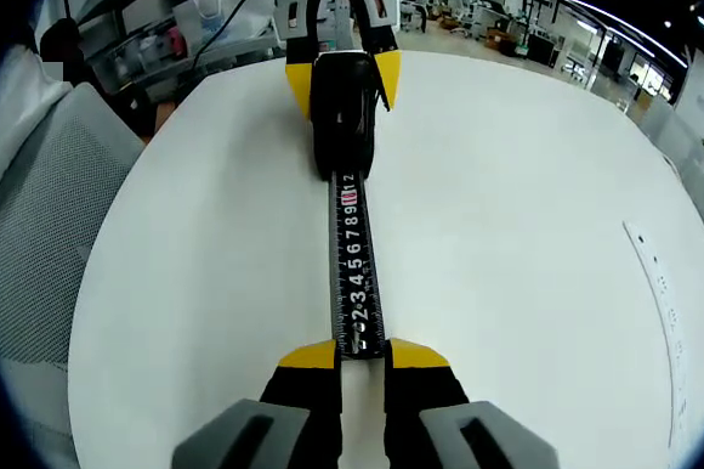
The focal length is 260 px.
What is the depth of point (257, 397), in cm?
10.5
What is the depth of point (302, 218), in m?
0.177
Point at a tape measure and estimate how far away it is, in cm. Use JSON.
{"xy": [358, 325], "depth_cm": 12.0}
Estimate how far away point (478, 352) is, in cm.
12.3
